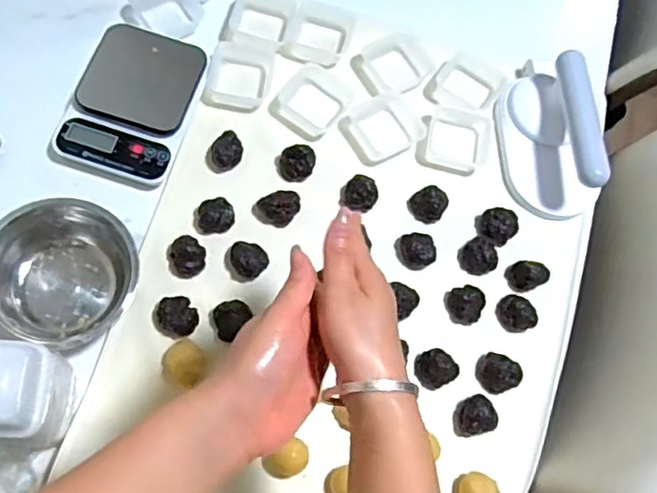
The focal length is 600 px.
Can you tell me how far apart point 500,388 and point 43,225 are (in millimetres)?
496

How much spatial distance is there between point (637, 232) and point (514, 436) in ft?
0.979

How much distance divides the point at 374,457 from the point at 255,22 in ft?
1.894

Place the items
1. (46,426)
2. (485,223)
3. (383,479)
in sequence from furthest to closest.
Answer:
1. (485,223)
2. (46,426)
3. (383,479)

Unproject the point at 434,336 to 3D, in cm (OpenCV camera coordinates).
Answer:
(10.9, 9.6, 64.8)

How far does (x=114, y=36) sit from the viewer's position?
677 mm

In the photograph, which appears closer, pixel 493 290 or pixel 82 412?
pixel 82 412

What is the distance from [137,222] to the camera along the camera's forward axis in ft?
2.093

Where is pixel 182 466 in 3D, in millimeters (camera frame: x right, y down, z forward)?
(-79, 119, 314)

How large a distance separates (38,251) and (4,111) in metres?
0.174

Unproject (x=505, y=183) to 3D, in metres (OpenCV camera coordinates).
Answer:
(0.202, -0.072, 0.728)

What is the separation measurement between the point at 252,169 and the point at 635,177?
0.460 meters

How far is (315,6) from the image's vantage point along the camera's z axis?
770 mm

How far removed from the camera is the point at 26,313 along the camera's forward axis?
0.565 meters

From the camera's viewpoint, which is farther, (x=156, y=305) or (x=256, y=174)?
(x=256, y=174)

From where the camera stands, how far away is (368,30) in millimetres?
767

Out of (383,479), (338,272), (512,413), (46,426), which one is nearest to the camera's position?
(383,479)

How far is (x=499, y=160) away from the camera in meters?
0.738

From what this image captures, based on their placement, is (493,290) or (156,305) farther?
(493,290)

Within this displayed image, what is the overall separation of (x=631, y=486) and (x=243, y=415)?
0.439 m

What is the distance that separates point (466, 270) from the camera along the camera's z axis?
2.253ft

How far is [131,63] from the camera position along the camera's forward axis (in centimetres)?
66.9

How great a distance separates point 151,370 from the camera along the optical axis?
22.89 inches
